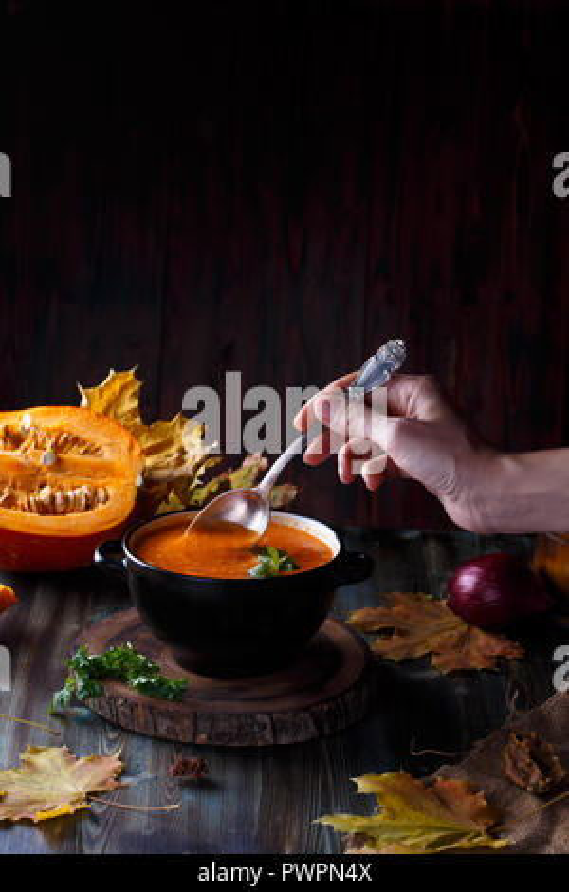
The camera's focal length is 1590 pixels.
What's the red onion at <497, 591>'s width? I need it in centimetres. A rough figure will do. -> 7 centimetres
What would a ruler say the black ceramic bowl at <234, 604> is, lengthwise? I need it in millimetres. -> 175 millimetres
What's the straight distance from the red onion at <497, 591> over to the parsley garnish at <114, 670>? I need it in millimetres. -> 287 millimetres
